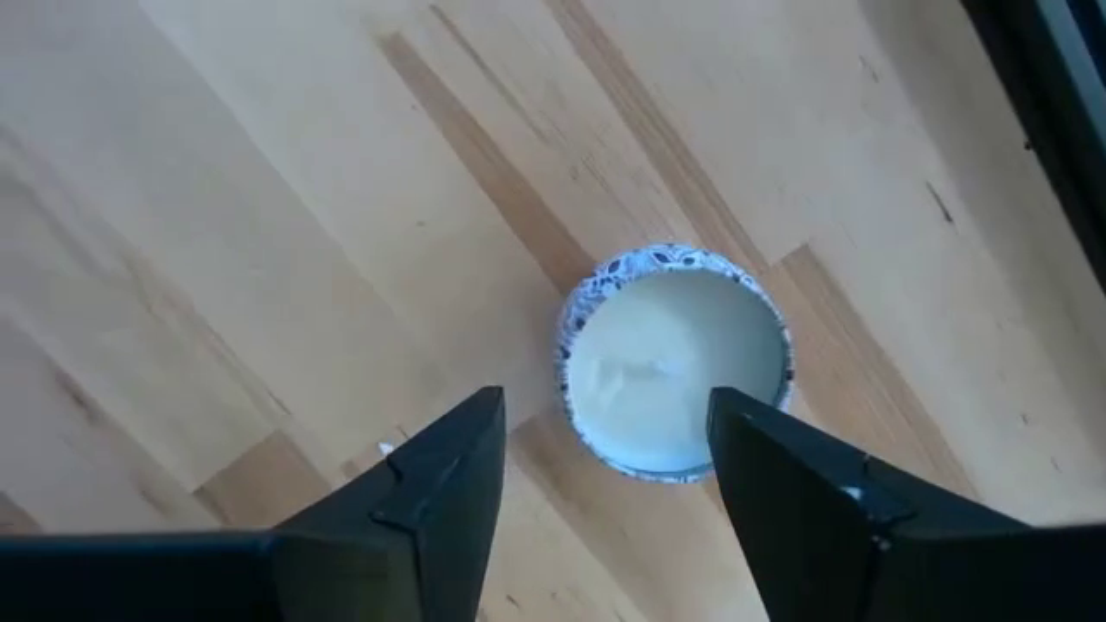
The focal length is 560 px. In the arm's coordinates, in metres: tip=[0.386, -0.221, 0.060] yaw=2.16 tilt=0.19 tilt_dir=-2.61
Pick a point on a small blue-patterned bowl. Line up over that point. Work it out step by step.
Small blue-patterned bowl: pixel (671, 358)
Where the gripper would land: (602, 358)
Offset right in the picture: about 0.018 m
Offset up in the picture: about 0.000 m
Picture right, in the arm's axes = (cos(yaw), sin(yaw)) = (cos(2.16), sin(2.16)) = (-0.556, 0.831)
Picture up, in the arm's axes = (-sin(yaw), cos(yaw)) = (-0.831, -0.556)
Move = offset right * picture right + offset up * picture up = 0.018 * (-0.556, 0.831) + 0.000 * (-0.831, -0.556) = (-0.010, 0.015) m
Goal = tip + move = (0.386, -0.221) + (-0.010, 0.015) = (0.376, -0.206) m
Length of the move = sqrt((-0.010)^2 + 0.015^2) = 0.018 m
Lined up before moving (within 0.02 m)? 0.018 < 0.02, so yes
